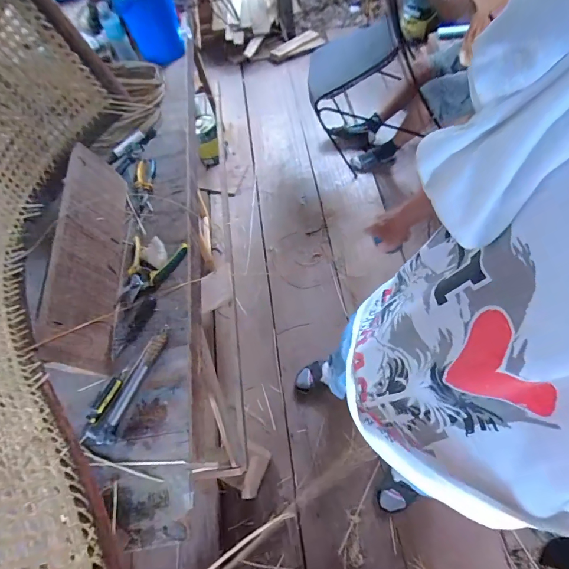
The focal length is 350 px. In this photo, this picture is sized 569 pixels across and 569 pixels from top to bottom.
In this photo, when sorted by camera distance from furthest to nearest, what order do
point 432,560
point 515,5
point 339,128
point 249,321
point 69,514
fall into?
1. point 339,128
2. point 249,321
3. point 432,560
4. point 69,514
5. point 515,5

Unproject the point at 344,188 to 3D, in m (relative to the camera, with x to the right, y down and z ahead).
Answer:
(0.289, -0.463, 1.707)

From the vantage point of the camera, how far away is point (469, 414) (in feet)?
0.975

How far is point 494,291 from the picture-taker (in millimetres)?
243

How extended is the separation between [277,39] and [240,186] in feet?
3.478

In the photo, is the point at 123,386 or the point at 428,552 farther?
the point at 428,552

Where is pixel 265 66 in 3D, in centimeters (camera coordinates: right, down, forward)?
(-10.7, -121.7, 197.8)

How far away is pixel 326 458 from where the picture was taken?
1.211m

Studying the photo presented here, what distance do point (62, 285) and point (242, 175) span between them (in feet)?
3.829

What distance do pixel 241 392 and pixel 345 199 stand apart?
3.261ft

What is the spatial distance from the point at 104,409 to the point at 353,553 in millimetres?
908

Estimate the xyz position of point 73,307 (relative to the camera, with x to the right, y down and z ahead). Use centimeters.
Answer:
(-39.2, 4.3, 65.7)

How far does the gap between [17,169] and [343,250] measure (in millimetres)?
1143

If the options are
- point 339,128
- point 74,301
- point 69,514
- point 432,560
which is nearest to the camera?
point 69,514

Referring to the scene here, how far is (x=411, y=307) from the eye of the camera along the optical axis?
34.1 centimetres

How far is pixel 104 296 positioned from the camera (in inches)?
29.14

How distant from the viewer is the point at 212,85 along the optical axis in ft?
5.513

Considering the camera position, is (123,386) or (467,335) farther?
(123,386)

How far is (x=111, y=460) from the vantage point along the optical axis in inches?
24.52

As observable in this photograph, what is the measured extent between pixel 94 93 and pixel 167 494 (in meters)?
0.842

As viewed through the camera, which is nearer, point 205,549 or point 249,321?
point 205,549

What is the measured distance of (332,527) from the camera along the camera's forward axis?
1122 mm

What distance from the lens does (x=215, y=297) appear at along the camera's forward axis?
1286 mm
